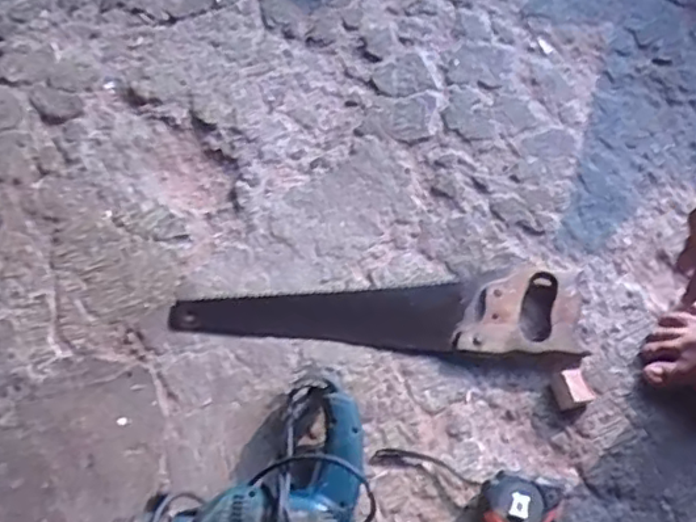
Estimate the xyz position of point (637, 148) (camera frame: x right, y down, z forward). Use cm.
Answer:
(41.4, -16.0, 106.6)

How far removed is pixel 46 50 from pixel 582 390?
2.999ft

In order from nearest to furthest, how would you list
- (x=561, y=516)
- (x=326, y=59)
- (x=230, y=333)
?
(x=561, y=516), (x=230, y=333), (x=326, y=59)

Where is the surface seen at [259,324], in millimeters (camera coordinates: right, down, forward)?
(-112, 81, 936)

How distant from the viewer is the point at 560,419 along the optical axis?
2.957ft

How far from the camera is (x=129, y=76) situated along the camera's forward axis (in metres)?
1.12

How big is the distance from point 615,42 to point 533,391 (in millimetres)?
579

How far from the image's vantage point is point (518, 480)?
0.83m

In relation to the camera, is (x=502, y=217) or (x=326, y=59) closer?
(x=502, y=217)

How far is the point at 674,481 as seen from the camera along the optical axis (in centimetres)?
86.4

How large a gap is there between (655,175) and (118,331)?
75.8cm

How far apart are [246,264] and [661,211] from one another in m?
0.57

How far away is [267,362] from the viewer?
0.92m

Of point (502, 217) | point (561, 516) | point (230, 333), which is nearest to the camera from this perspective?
point (561, 516)

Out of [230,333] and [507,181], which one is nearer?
[230,333]

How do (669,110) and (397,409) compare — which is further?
(669,110)

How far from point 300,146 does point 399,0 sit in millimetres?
320

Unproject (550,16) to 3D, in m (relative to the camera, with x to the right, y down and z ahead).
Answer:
(0.319, -0.384, 1.174)

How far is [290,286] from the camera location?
3.156 ft

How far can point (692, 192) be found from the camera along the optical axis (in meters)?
1.02

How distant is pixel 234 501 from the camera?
0.78 meters

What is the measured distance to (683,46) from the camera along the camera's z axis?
1140mm

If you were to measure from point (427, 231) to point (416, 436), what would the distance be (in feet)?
0.94
